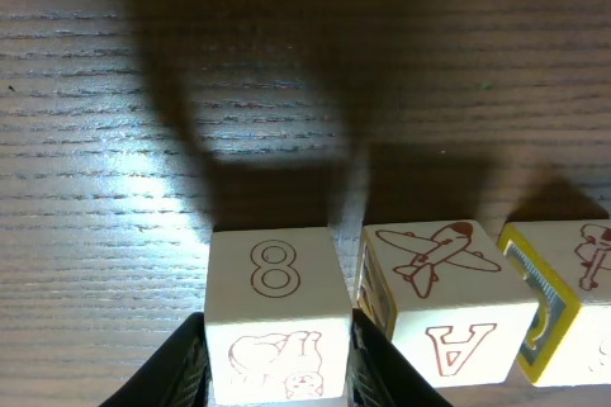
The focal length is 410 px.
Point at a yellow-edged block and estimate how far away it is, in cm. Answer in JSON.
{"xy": [596, 304], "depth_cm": 8.5}
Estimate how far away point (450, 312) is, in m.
0.083
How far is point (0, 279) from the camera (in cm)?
11.0
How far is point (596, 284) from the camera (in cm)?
8.9
